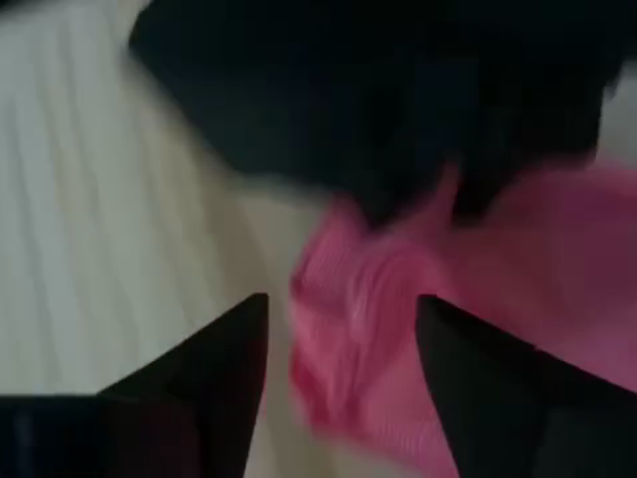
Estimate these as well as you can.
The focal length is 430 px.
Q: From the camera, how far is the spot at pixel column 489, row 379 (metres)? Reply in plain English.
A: The z-distance from the camera to the spot at pixel column 489, row 379 is 0.074 m.
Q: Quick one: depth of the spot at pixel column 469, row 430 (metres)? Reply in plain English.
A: The distance between the camera and the spot at pixel column 469, row 430 comes out to 0.080 m.
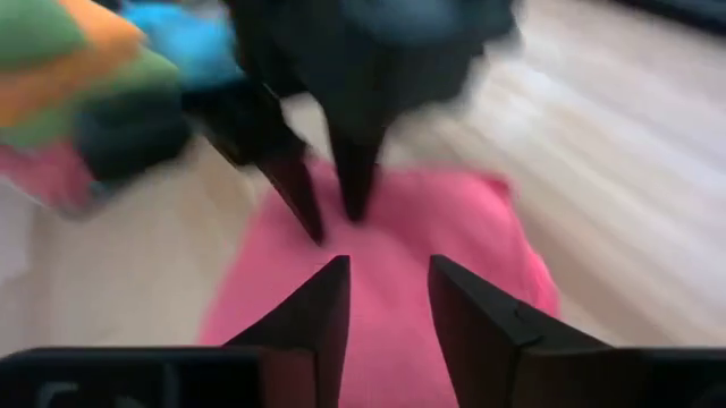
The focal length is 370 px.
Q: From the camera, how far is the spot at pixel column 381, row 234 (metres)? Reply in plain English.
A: The z-distance from the camera to the spot at pixel column 381, row 234 is 0.205 m.
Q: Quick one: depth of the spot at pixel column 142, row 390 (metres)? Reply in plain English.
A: The distance between the camera and the spot at pixel column 142, row 390 comes out to 0.036 m.
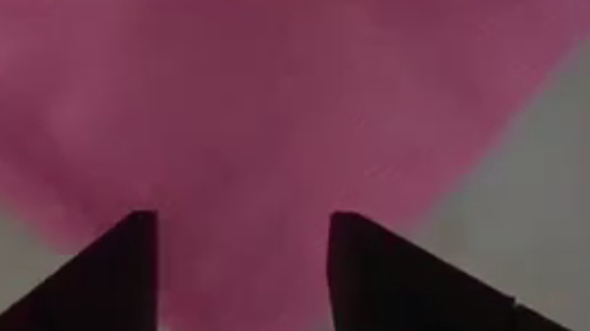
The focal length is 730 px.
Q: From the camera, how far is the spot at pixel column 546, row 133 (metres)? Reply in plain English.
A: The z-distance from the camera to the spot at pixel column 546, row 133 is 0.184 m.
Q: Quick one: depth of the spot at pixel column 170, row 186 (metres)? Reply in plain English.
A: The distance between the camera and the spot at pixel column 170, row 186 comes out to 0.158 m.
